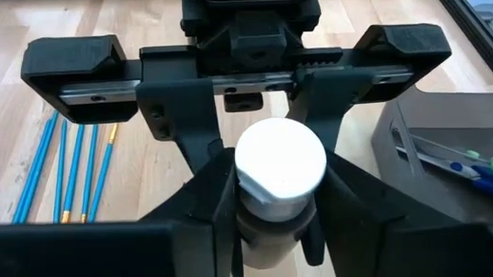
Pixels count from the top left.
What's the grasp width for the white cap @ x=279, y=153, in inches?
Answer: Just about 1.0 in.
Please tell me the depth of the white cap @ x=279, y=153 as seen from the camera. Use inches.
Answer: Its depth is about 3.5 in.
